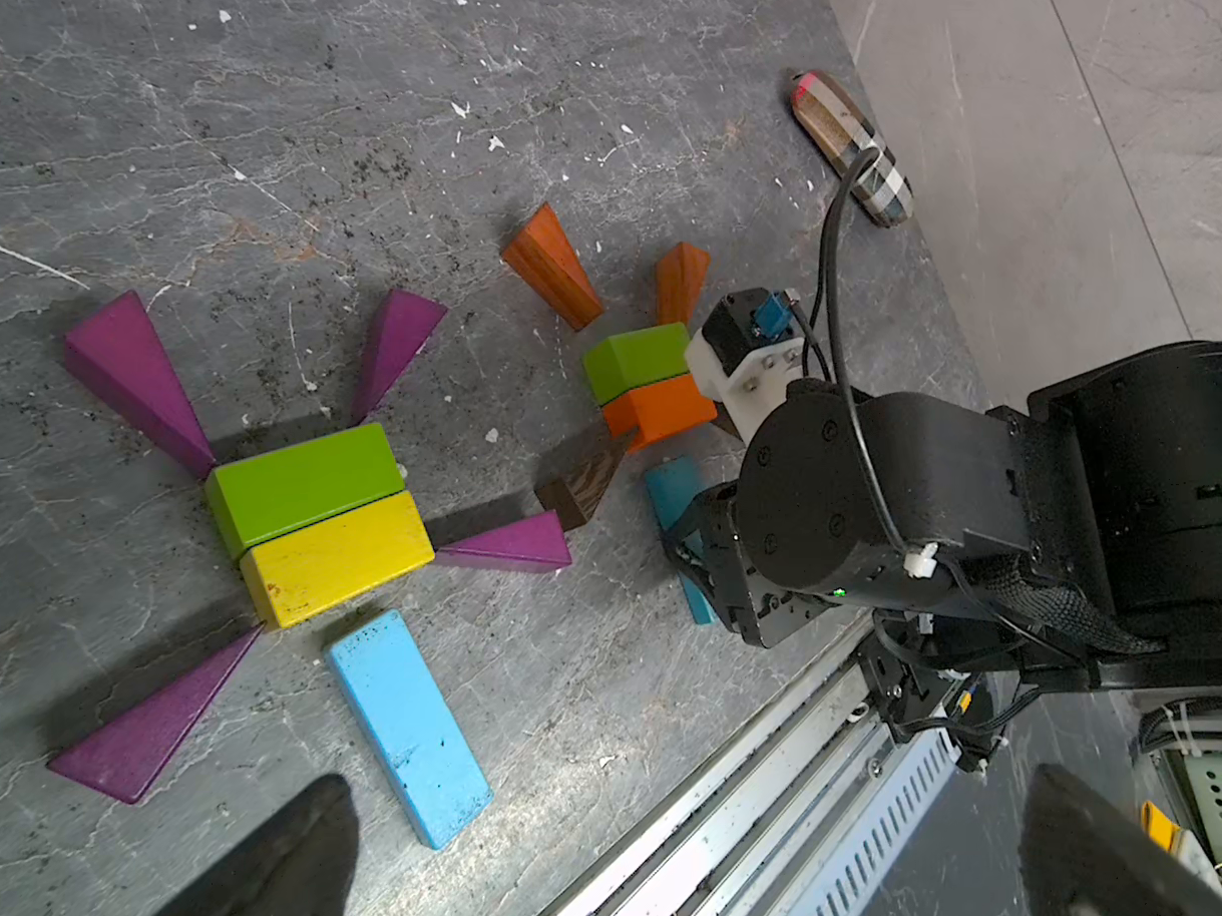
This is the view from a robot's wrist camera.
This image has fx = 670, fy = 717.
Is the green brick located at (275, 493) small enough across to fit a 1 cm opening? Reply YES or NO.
NO.
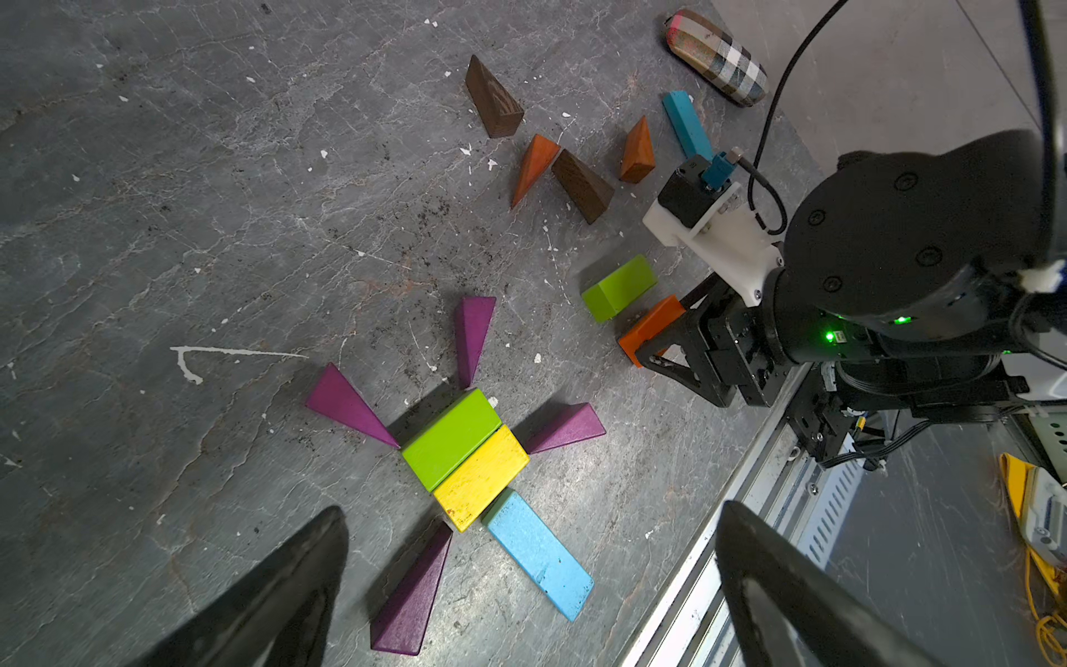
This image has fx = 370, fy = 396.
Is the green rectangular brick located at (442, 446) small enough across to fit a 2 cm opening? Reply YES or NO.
NO.
